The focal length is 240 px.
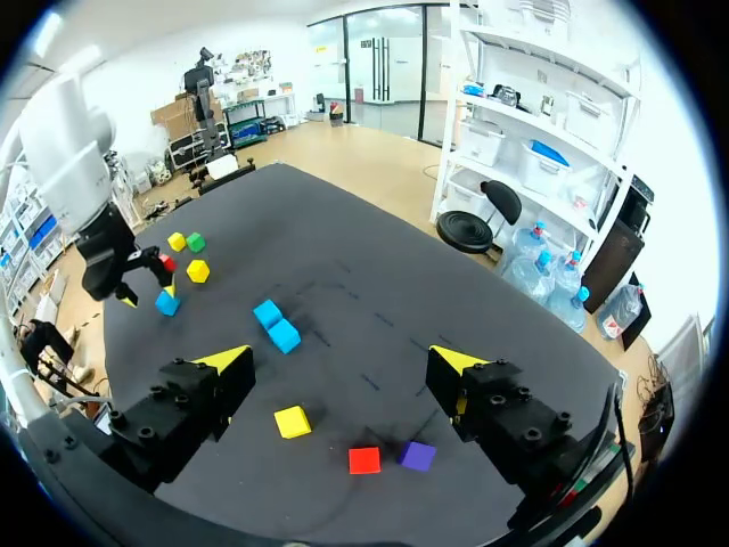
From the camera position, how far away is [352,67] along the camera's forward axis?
2.912 m

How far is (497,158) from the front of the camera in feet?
3.933

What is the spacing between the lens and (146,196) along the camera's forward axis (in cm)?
242.5

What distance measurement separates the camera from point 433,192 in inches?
80.72

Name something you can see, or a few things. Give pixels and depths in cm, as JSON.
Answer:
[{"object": "yellow cube", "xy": [291, 421], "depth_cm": 21.5}, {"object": "lone blue cube", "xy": [169, 303], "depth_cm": 32.9}, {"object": "red cube", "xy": [366, 459], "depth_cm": 18.5}, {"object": "dark desk", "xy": [375, 275], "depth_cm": 40.0}, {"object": "purple cube", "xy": [418, 457], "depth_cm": 18.2}]

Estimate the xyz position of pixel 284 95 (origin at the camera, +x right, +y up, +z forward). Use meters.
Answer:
(-1.141, 3.017, 3.374)

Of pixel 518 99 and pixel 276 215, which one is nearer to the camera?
pixel 276 215

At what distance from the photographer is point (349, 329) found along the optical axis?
330 mm

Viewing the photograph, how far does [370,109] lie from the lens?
3318 mm

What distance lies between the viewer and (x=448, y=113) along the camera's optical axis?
1.131 m

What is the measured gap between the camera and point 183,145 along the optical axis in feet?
8.114

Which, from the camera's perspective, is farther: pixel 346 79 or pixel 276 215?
pixel 346 79

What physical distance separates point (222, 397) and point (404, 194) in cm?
212.5

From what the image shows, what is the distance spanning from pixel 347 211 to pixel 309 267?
182 millimetres

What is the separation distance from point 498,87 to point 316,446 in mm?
1701

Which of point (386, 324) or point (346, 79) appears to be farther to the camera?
point (346, 79)

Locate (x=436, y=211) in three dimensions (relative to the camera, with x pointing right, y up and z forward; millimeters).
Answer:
(641, 394, 1646)

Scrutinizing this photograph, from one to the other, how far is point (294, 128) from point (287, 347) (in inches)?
171.31
